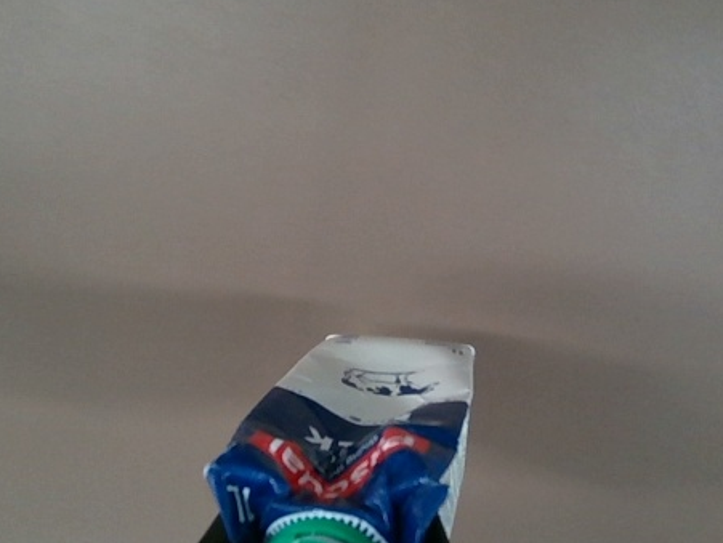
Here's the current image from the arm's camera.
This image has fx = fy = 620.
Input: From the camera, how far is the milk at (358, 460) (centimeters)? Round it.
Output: Close to 14 centimeters.
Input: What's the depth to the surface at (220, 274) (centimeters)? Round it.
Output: Approximately 43 centimeters.
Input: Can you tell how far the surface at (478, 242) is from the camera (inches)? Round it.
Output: I'd say 17 inches.
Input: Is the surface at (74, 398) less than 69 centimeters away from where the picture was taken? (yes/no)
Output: yes
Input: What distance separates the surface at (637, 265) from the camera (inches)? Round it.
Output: Somewhere near 17 inches.
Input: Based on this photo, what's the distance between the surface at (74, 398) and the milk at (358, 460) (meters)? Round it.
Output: Best guess: 0.39 meters.
